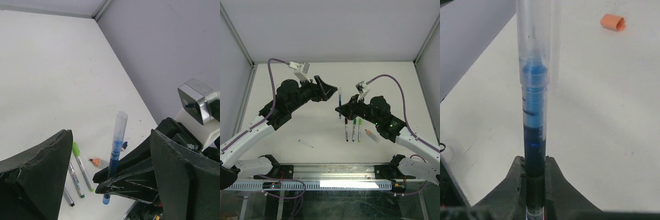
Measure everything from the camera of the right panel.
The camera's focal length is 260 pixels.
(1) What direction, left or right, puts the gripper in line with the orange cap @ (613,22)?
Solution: right
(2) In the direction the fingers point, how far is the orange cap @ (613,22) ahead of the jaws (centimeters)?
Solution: approx. 36.8 centimetres
